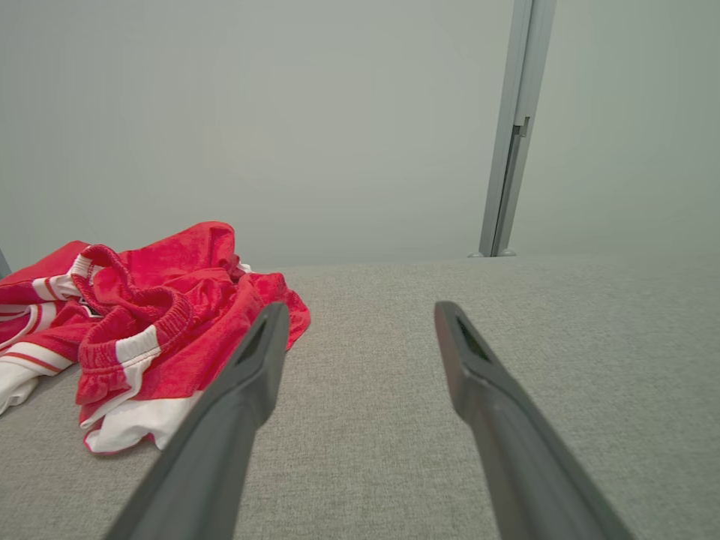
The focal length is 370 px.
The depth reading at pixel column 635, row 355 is 275 mm.
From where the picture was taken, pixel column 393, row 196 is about 722 mm away.
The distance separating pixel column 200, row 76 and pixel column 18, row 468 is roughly 595 mm.
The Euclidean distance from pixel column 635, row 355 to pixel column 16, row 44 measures 918 mm.
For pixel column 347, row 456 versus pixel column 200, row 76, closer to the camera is pixel column 347, row 456.
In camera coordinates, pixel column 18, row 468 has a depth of 217 mm.
